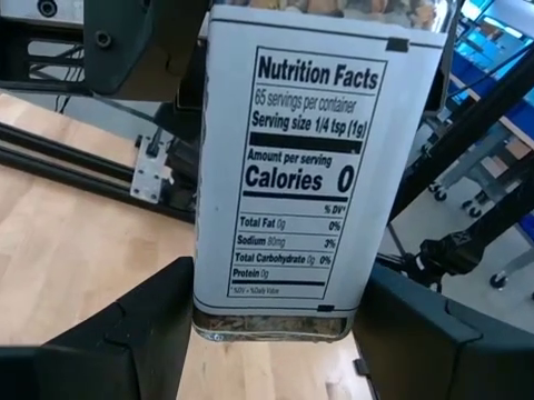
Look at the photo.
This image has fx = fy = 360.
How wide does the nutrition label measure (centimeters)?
It measures about 2.4 cm.
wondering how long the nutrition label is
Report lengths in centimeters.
I'd put the nutrition label at 5.5 cm.
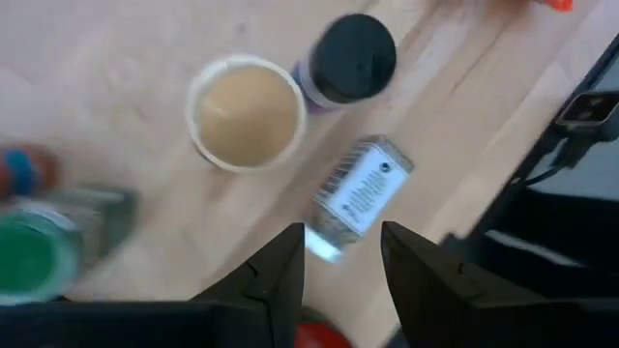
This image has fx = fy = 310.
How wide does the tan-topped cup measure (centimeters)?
It measures about 5.8 cm.
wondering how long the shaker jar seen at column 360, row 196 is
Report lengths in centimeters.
I'd put the shaker jar seen at column 360, row 196 at 10.7 cm.
